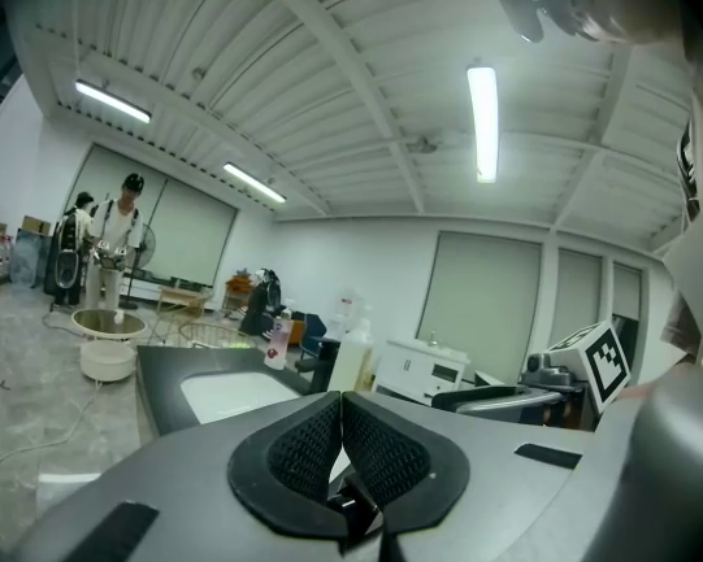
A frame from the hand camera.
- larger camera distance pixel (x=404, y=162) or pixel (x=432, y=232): pixel (x=432, y=232)
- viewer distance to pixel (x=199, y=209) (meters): 3.49
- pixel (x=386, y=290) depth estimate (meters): 3.26
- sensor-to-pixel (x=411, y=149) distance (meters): 2.08
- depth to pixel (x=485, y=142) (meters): 1.31
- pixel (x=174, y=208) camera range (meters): 3.05
